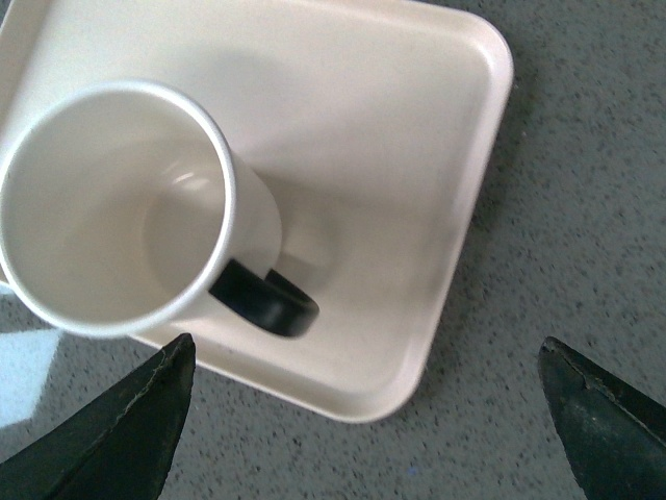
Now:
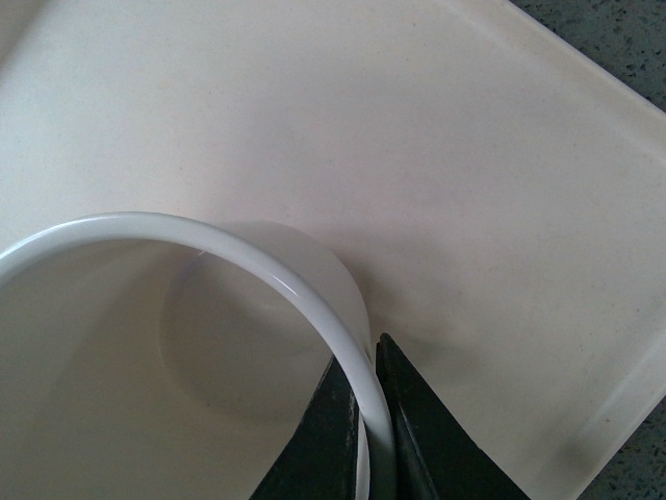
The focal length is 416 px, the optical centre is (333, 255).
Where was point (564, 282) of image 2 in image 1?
[400, 130]
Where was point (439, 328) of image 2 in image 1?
[327, 190]
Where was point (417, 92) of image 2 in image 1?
[264, 51]
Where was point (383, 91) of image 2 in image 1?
[242, 58]
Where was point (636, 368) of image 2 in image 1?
[469, 165]
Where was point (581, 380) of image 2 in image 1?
[437, 189]
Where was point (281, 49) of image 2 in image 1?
[171, 58]
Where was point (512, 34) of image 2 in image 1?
out of view
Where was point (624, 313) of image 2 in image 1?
[448, 134]
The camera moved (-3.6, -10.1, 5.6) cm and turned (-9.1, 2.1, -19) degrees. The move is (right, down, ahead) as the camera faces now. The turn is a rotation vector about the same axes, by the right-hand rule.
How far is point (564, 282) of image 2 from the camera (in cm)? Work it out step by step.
Same point in image 1: (400, 130)
Lens distortion: small
Without the rotation = (400, 130) rotated by (9.1, -2.1, 19) degrees = (438, 85)
Disparity in y = 85 - 282 = -197 px
Pixels from centre = 85 - 255 = -170 px
Depth = (focal length × move down - pixels from centre × move ahead) / disparity = (416 × (-10.1) - (-170) × 5.6) / (-197) = (-4201.6 - (-952)) / (-197) = -3249.6 / (-197) = 16.5 cm
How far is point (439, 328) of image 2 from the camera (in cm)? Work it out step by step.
Same point in image 1: (327, 190)
Lens distortion: small
Without the rotation = (327, 190) rotated by (9.1, -2.1, 19) degrees = (345, 120)
Disparity in y = 120 - 328 = -208 px
Pixels from centre = 120 - 255 = -135 px
Depth = (focal length × move down - pixels from centre × move ahead) / disparity = (416 × (-10.1) - (-135) × 5.6) / (-208) = (-4201.6 - (-756)) / (-208) = -3445.6 / (-208) = 16.6 cm
